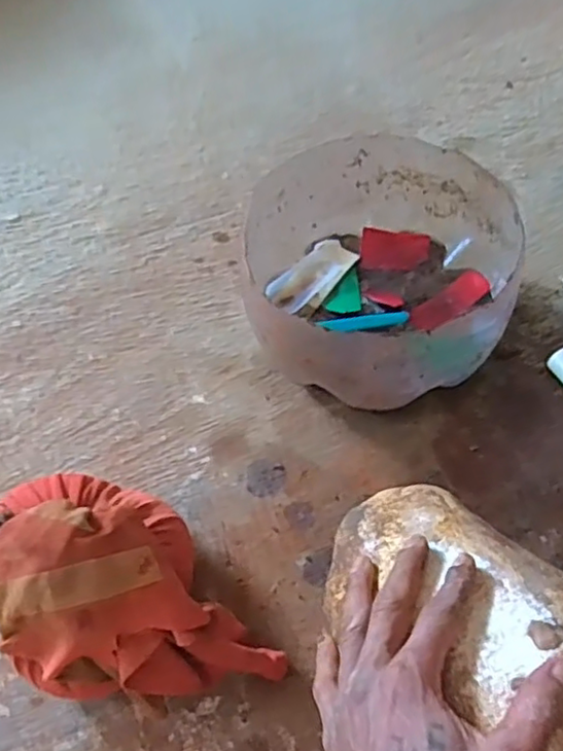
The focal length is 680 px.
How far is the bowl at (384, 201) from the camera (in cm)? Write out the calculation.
Opposite edges: (244, 269), (523, 269)
True size ≈ 25.7 cm
Size in the image = 523 - 244 = 279 px
Distance = focal length · true size / size in the image = 680 · 25.7 / 279 = 62.6 cm
